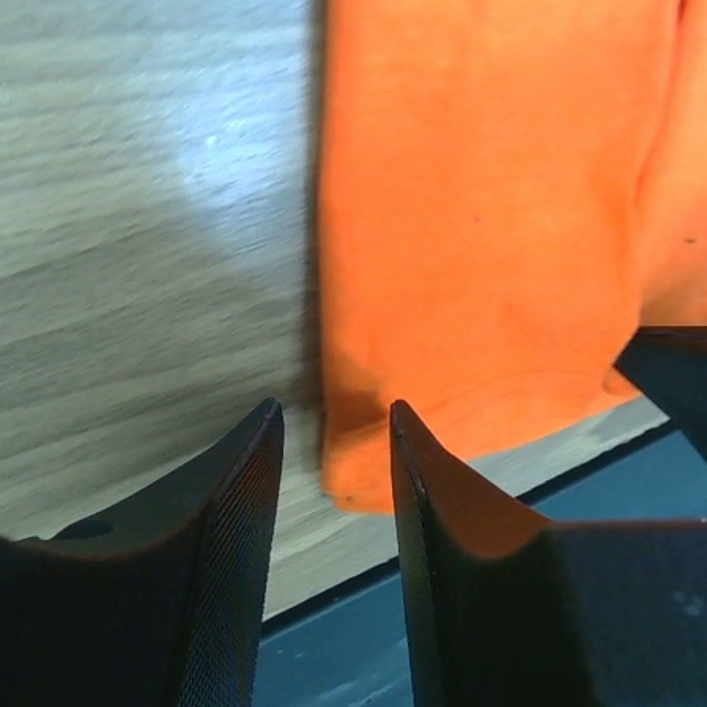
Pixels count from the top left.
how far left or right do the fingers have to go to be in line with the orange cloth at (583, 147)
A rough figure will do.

6 cm right.

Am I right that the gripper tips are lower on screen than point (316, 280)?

Yes.

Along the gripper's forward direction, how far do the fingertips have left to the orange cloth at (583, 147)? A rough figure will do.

Roughly 6 cm.

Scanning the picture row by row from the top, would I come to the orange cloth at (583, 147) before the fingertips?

Yes.

